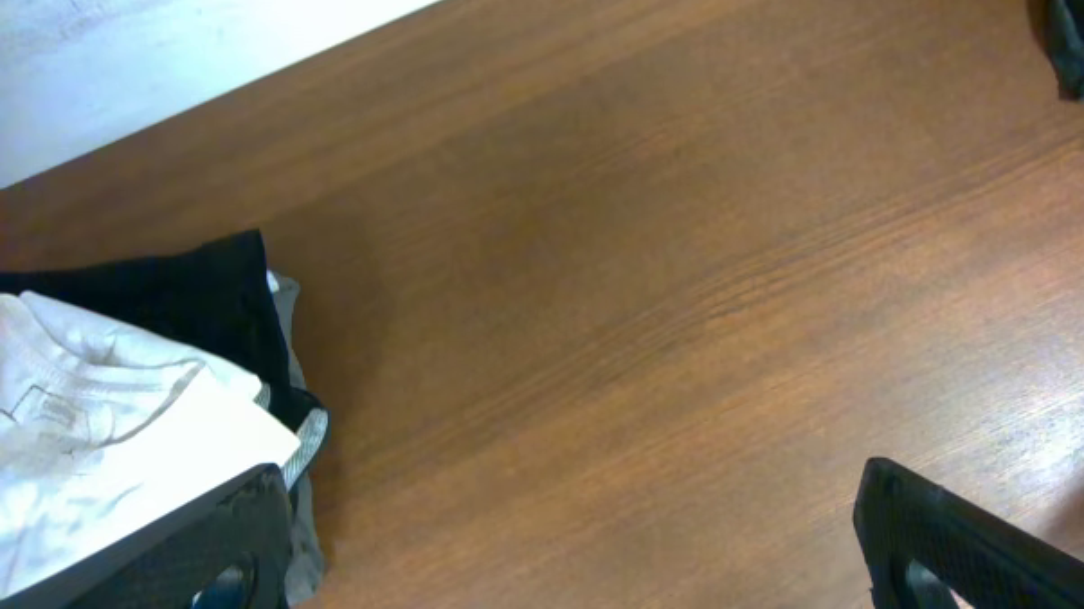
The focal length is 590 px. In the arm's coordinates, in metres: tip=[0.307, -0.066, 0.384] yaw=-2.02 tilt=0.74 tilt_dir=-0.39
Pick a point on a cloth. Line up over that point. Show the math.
Cloth: pixel (130, 429)
Where the gripper would land: (601, 462)
Error right in the image ~ -0.295 m
Error up in the image ~ 0.015 m
Image right, in the arm's axes = (cos(yaw), sin(yaw)) = (cos(-2.02), sin(-2.02)) = (-0.434, -0.901)
Image up, in the arm's axes = (-sin(yaw), cos(yaw)) = (0.901, -0.434)
Move = error right * image right + error up * image up = -0.295 * (-0.434, -0.901) + 0.015 * (0.901, -0.434) = (0.142, 0.259) m
New position = tip + move = (0.307, -0.066) + (0.142, 0.259) = (0.449, 0.193) m
Distance to move = sqrt(0.142**2 + 0.259**2) = 0.295 m
Lined up already (within 0.02 m)? 0.295 >= 0.02, so no
